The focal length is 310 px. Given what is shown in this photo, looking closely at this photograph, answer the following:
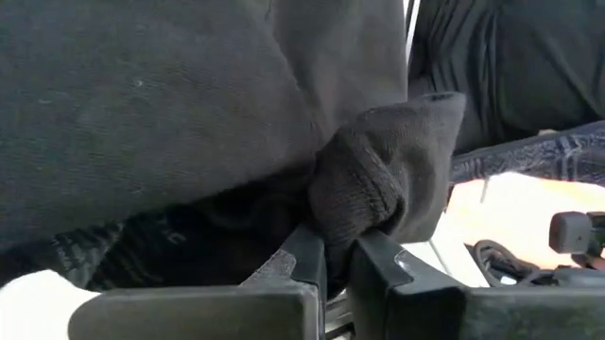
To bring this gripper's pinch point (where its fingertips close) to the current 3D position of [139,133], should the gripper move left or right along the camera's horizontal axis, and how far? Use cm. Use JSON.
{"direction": "left", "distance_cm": 5.8}

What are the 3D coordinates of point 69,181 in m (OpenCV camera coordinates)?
(-0.062, 0.002, 0.080)

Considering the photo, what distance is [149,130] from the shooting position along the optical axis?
0.09 meters

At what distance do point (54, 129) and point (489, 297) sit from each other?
0.10 metres

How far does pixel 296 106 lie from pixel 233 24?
0.118 feet

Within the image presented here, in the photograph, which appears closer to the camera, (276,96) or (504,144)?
(276,96)

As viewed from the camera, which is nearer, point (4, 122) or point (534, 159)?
point (4, 122)

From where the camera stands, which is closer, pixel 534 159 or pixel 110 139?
pixel 110 139

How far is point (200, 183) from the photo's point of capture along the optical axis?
96 mm

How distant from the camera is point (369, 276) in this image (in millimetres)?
69

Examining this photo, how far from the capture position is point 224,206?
117 millimetres

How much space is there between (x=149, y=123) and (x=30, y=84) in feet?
0.10

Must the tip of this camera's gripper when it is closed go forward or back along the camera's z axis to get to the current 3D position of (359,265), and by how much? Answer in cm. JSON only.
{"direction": "back", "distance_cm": 3.3}

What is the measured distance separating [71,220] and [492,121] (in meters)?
0.72

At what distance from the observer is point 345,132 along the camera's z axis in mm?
100

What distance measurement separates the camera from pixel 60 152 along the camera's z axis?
0.08 metres

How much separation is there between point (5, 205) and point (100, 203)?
2.0 centimetres

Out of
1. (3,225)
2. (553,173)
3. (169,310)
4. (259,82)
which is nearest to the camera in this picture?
(169,310)

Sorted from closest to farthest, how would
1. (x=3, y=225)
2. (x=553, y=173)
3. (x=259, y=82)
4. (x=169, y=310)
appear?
1. (x=169, y=310)
2. (x=3, y=225)
3. (x=259, y=82)
4. (x=553, y=173)

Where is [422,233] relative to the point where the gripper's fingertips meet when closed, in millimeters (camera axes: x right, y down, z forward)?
(36, 5, 10)

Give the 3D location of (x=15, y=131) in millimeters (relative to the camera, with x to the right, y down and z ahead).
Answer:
(-73, -10, 76)

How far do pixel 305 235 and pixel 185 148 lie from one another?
1.80 inches

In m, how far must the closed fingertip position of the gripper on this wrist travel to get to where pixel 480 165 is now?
0.63

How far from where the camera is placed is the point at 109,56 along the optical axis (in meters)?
0.09

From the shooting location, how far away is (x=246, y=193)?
0.374ft

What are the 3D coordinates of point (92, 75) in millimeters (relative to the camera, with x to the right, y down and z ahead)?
(-60, -27, 85)

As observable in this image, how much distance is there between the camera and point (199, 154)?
0.10m
